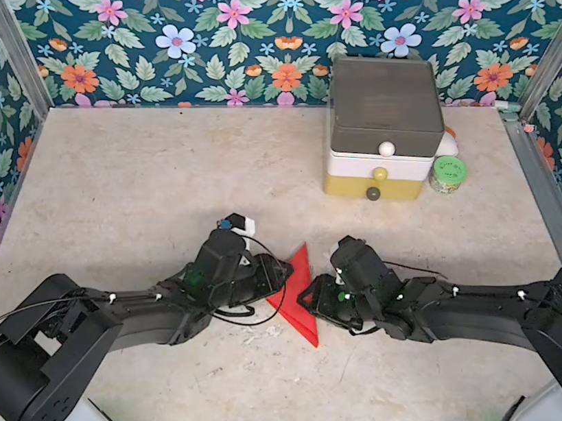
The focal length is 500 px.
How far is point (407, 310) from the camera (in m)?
0.65
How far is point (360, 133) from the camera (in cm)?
92.4
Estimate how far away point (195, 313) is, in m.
0.67
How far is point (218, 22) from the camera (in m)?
1.09
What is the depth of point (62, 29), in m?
1.09
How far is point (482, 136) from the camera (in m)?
1.17
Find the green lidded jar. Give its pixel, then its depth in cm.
(448, 173), 104.5 cm
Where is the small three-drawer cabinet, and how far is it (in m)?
(385, 123), 0.918 m
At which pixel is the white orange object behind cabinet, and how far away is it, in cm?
(449, 145), 110.4 cm
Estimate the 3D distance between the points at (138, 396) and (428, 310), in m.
0.50
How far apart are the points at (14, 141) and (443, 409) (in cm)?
102.0
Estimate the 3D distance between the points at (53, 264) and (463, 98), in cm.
100.7
